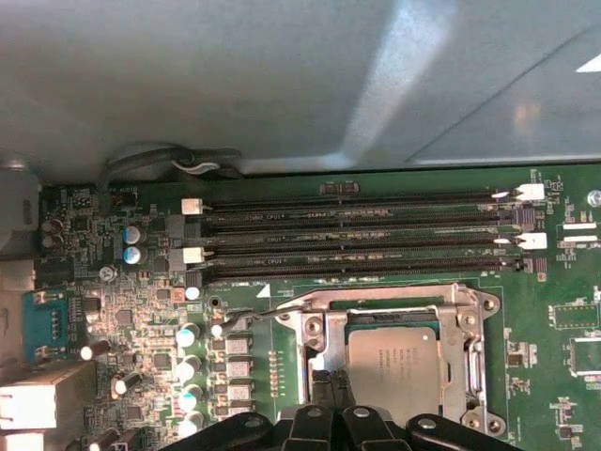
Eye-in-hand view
Which sits closer to the camera, the spot at pixel (194,362) or the spot at pixel (195,71), in this frame?
Answer:
the spot at pixel (195,71)
How far do you reckon the spot at pixel (219,89) is from the spot at pixel (78,170)?
Answer:
3.7 inches
how far behind the spot at pixel (177,61), depth-wise, is the spot at pixel (271,340)?
Answer:
3.9 inches
I wonder if the spot at pixel (78,170) is further away from the camera than the spot at pixel (219,89). Write 1 for yes and 0 for no.
Answer:
1
Can you tell how far the spot at pixel (189,176) is from the camera?
Answer:
6.7 inches
